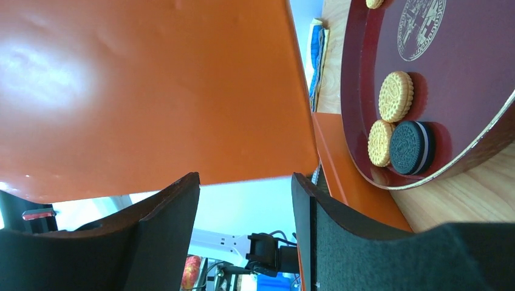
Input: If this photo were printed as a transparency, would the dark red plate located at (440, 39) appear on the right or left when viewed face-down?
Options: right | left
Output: left
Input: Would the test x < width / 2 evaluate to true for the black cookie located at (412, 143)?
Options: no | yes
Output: no
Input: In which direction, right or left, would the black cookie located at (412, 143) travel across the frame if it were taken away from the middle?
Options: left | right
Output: right
